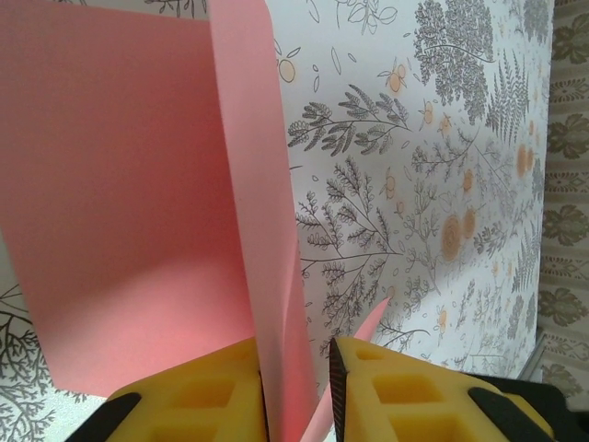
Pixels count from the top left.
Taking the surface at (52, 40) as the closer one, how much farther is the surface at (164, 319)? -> Approx. 2.7 centimetres.
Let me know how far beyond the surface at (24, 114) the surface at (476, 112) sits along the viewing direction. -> Approx. 22.3 centimetres.
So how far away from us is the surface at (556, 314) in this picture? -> Approx. 59.8 centimetres.
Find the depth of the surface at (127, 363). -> Approx. 11.2 centimetres.
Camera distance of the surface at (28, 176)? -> Approx. 9.0 centimetres.
